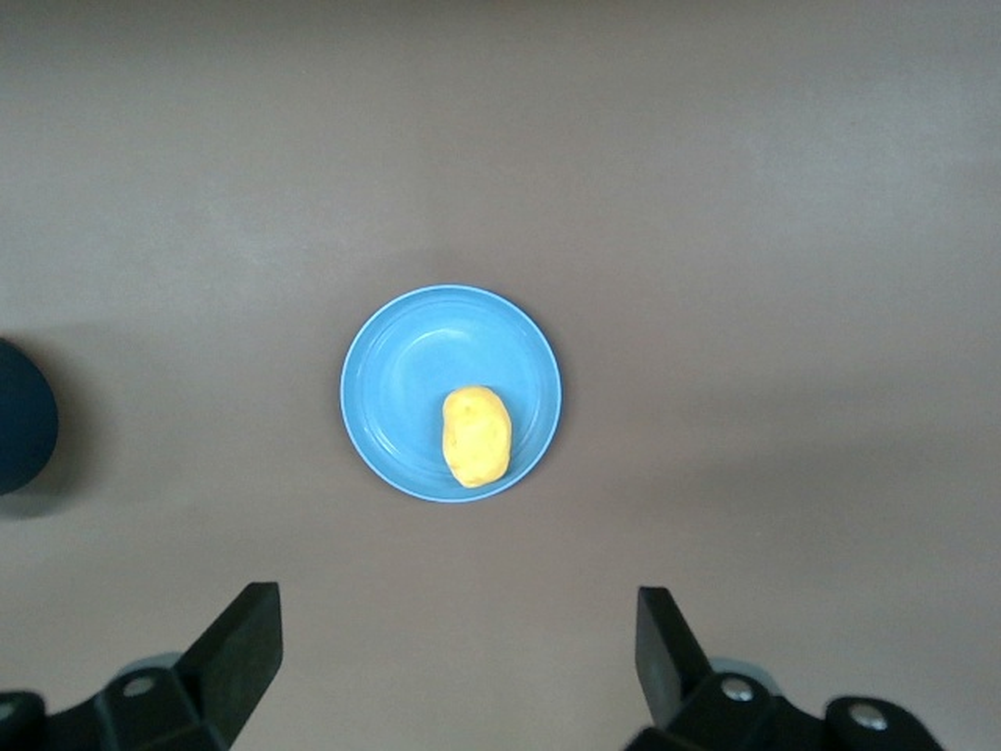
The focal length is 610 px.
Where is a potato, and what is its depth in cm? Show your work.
Position in the image: (474, 438)
Edges: (477, 385), (477, 487)
Apparent span = 487 - 385 = 102 px
Actual span ~ 9.0 cm
Distance = focal length * actual span / apparent span = 610 * 9.0 / 102 = 53.8 cm
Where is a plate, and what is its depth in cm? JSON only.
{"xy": [405, 376], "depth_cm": 56.2}
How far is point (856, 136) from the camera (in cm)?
53.7
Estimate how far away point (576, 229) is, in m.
0.551
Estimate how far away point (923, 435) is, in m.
0.568
